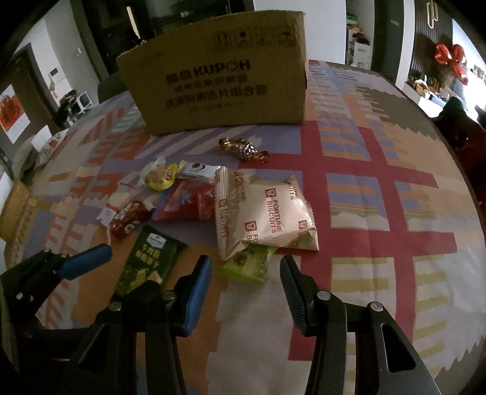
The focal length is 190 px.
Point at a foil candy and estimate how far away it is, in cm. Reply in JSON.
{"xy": [243, 149], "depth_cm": 18.8}
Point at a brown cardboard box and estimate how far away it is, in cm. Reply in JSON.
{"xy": [219, 76], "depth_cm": 17.1}
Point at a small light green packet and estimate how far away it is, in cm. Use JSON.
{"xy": [248, 263], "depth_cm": 12.4}
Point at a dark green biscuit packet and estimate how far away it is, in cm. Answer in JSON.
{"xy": [149, 263], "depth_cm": 14.0}
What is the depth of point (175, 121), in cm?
23.2
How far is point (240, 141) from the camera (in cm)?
19.1
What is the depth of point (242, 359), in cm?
10.2
